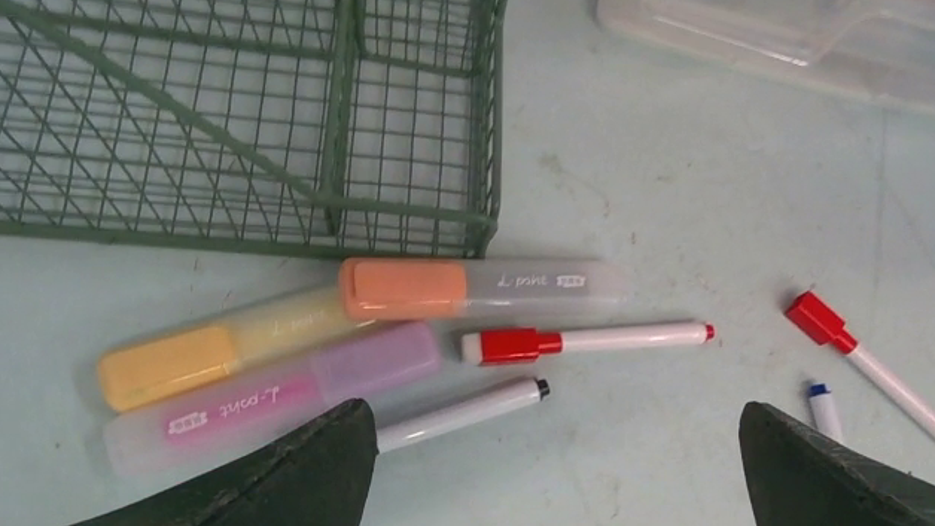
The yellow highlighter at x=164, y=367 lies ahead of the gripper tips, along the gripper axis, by 54 mm.
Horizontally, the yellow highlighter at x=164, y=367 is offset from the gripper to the left.
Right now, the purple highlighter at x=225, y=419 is 140 mm from the gripper tips.
